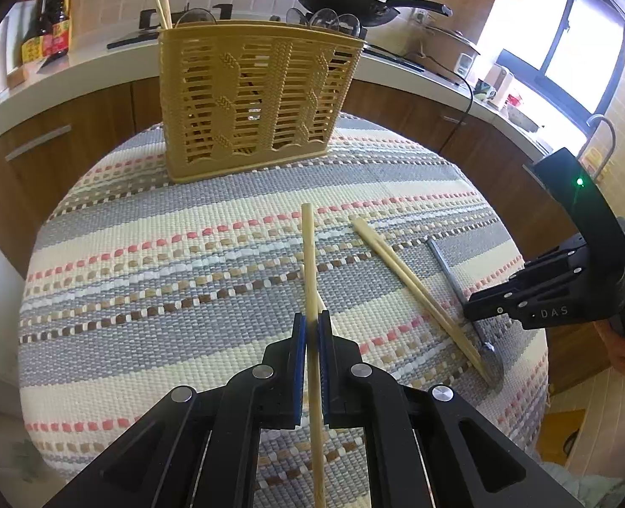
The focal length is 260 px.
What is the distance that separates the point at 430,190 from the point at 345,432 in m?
0.296

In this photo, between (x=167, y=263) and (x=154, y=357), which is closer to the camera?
(x=154, y=357)

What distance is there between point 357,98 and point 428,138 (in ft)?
1.032

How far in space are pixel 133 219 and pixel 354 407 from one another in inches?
8.42

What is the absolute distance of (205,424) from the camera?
0.204 feet

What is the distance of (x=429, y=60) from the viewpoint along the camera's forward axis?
31.61 inches

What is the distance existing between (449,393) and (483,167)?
1003 mm

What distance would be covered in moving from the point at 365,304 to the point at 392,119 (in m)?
0.531

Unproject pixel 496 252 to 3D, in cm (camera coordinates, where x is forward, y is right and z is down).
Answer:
(27.6, 23.9, -0.2)

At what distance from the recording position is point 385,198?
0.271m

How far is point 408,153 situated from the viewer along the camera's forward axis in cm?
35.8

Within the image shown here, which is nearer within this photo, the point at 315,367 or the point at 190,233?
the point at 315,367

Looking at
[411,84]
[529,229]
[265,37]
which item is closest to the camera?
[265,37]

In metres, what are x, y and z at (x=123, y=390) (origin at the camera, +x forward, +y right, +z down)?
(0.110, -0.115, 0.083)

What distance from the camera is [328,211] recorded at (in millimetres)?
237

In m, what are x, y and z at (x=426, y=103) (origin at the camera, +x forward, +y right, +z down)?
(0.532, 0.288, -0.380)

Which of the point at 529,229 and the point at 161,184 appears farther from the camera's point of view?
the point at 529,229

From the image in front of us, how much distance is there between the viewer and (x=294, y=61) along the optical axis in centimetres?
17.1

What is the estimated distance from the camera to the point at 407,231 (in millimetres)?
248

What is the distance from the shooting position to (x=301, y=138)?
252 millimetres

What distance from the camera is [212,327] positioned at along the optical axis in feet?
0.498

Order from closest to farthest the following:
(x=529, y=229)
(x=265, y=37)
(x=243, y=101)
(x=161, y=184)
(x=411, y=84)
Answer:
(x=265, y=37)
(x=243, y=101)
(x=161, y=184)
(x=411, y=84)
(x=529, y=229)

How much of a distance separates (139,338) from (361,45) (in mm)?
299
